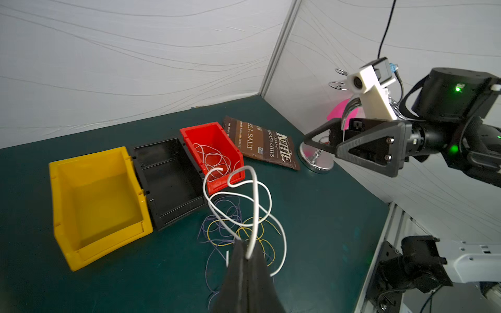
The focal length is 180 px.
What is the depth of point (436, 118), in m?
0.23
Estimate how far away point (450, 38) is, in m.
0.46
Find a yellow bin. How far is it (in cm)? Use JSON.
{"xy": [63, 205], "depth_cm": 28.9}
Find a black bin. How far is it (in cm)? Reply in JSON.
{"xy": [173, 216], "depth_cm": 36.3}
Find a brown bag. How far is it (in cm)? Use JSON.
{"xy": [265, 143], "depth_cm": 62.6}
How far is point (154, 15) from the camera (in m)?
0.43
